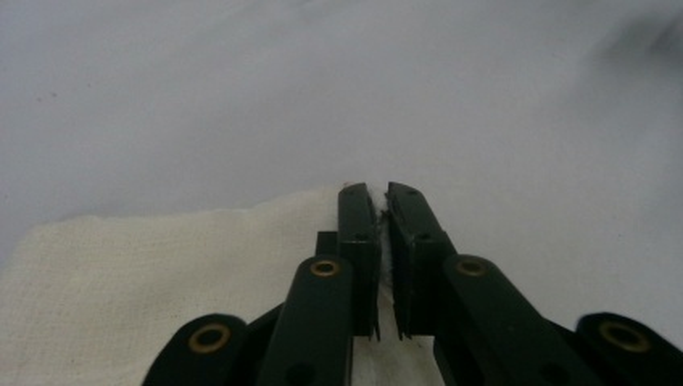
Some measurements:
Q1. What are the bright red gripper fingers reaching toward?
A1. The gripper fingers are black, not red, and they are at a cream-white cloth.

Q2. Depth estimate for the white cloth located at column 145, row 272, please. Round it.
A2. 10 centimetres

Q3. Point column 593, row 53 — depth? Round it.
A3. 22 centimetres

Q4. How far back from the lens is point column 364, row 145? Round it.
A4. 16 centimetres

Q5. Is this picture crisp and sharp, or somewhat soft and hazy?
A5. Somewhat soft and hazy

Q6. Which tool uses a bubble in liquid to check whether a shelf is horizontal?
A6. A spirit level

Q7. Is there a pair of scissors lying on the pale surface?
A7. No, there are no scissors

